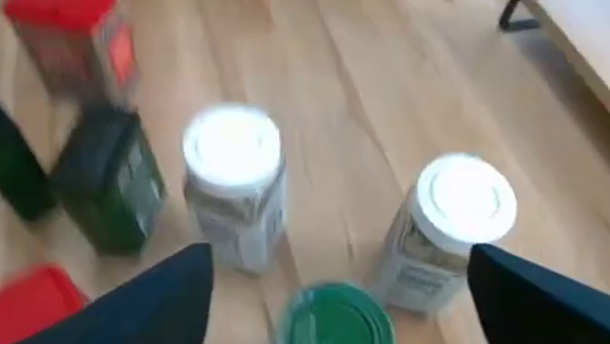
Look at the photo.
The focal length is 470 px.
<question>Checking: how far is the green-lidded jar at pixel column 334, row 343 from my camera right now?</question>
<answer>~16.8 cm</answer>
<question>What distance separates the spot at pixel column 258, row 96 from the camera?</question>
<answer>~37.2 cm</answer>
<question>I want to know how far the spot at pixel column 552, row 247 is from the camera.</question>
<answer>~31.6 cm</answer>
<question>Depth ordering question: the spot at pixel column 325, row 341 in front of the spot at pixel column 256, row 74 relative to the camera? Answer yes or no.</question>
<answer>yes</answer>
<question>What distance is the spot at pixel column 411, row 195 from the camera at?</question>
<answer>~21.8 cm</answer>
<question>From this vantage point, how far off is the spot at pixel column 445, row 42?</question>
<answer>~42.1 cm</answer>
